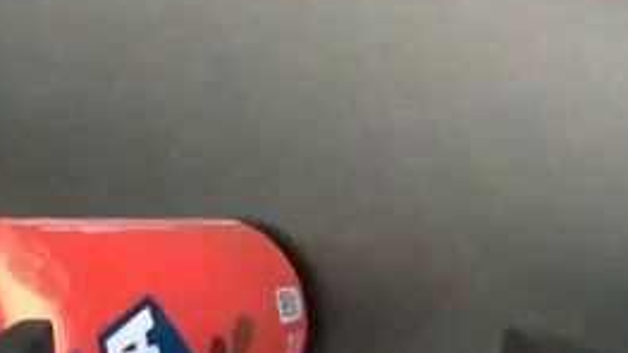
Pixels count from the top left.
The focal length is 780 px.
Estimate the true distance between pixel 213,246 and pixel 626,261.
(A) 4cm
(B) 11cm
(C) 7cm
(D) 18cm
B
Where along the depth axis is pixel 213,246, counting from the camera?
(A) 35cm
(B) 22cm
B
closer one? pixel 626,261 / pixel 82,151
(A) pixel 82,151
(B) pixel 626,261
B
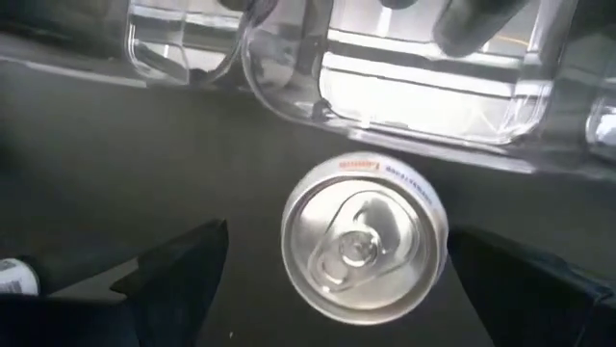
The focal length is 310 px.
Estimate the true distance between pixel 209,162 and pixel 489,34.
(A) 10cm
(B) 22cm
B
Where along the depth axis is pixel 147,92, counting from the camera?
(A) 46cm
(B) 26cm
B
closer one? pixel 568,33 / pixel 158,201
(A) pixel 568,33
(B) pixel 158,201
A
